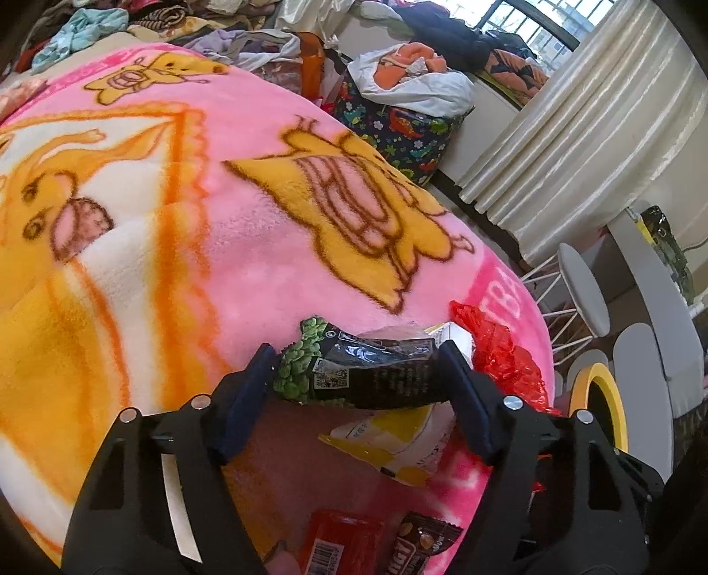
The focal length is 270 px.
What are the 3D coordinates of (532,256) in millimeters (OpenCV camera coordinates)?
(904, -127, 1168)

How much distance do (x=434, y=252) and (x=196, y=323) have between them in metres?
0.187

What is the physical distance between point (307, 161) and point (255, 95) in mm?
168

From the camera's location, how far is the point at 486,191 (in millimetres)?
1141

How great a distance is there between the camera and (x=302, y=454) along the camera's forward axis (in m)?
0.104

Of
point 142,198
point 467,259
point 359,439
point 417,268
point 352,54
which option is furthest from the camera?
point 352,54

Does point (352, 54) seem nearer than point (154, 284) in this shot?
No

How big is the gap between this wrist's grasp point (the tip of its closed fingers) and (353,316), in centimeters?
3.2

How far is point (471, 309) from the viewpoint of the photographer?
19.7cm

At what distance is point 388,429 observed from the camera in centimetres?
10.3

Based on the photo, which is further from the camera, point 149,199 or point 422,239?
point 422,239

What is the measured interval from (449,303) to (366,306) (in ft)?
0.263

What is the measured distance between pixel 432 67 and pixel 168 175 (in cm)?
98.9

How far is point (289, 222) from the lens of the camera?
0.164 meters

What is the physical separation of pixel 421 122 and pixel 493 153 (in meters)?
0.426

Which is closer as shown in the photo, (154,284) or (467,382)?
(467,382)

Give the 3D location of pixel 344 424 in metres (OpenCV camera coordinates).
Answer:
(-0.004, 0.059, 0.102)

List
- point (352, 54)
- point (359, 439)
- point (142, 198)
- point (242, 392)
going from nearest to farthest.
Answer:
point (242, 392)
point (359, 439)
point (142, 198)
point (352, 54)

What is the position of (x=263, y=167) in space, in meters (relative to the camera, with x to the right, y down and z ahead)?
(-0.061, -0.077, 0.166)

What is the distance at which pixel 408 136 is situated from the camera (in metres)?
0.889

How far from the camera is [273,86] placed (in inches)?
11.43

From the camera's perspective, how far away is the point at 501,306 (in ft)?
0.778

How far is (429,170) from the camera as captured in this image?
107.2 cm

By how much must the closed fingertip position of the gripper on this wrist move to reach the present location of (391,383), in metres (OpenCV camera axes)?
(0.015, 0.006, -0.028)

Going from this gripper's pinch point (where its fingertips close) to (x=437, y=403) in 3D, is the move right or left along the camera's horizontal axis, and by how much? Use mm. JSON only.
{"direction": "right", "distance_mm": 39}

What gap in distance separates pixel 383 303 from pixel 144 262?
144 millimetres

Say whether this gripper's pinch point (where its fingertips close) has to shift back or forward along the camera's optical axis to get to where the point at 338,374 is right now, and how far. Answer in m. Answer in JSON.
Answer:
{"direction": "back", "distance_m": 0.028}
